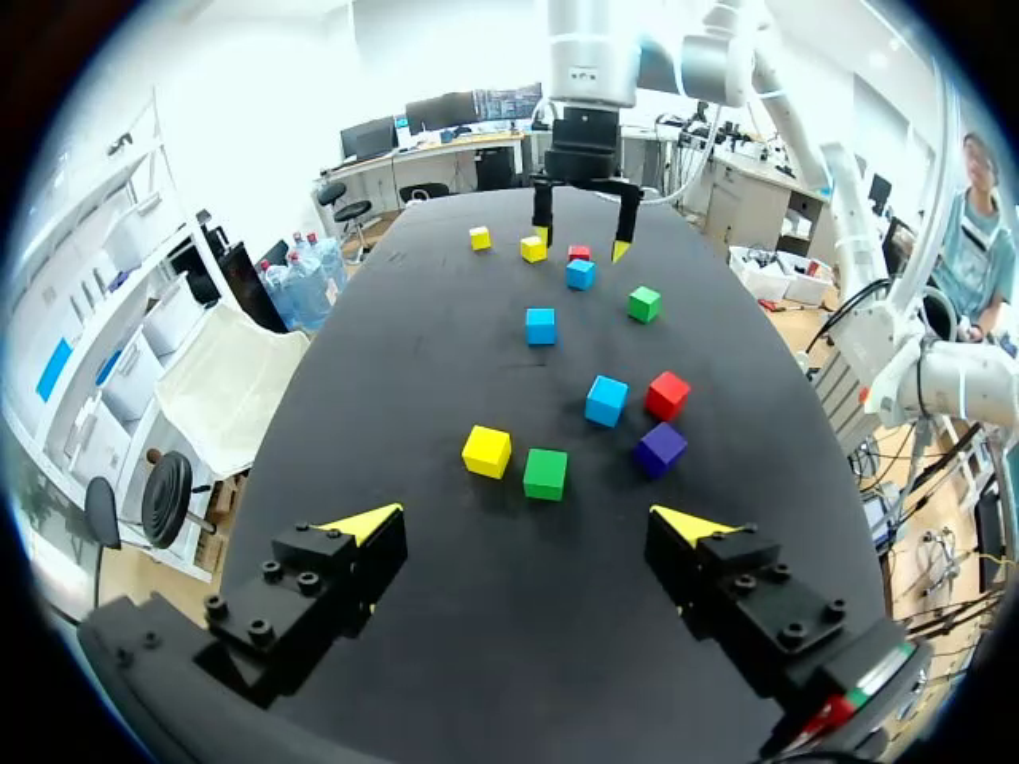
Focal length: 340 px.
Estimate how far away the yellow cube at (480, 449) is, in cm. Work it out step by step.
Actual size ≈ 3.6 cm
Edge pixels: (465, 445), (508, 458)
Apparent size = √((508 − 465)² + (458 − 445)²) = 45 px
Depth = focal length × actual size ÷ apparent size = 340 × 3.6 ÷ 45 = 27.2 cm
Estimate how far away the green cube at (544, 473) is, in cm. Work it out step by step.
Actual size ≈ 3.9 cm
Edge pixels: (541, 499), (548, 450)
Apparent size = √((548 − 541)² + (499 − 450)²) = 49 px
Depth = focal length × actual size ÷ apparent size = 340 × 3.9 ÷ 49 = 27.1 cm
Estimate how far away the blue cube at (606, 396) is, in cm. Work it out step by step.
Actual size ≈ 4.2 cm
Edge pixels: (597, 423), (613, 380)
Apparent size = √((613 − 597)² + (423 − 380)²) = 46 px
Depth = focal length × actual size ÷ apparent size = 340 × 4.2 ÷ 46 = 31.0 cm
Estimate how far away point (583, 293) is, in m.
0.443
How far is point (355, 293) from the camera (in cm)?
50.0
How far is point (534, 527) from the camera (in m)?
0.247
